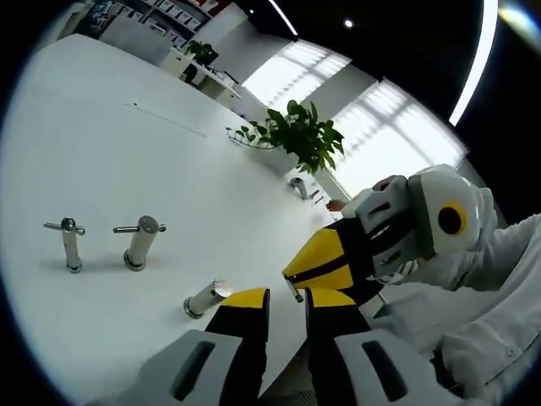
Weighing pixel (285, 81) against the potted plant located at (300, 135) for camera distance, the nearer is the potted plant located at (300, 135).
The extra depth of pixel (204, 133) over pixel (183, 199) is 10.2 inches.
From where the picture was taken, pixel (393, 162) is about 81.4 inches away.
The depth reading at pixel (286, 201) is 27.4 inches.
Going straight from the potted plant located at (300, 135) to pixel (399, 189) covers 27.6 inches.
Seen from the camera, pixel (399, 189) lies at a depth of 5.3 inches.
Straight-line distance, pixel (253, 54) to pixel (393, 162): 164.5 inches.
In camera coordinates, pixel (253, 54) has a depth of 146.1 inches.
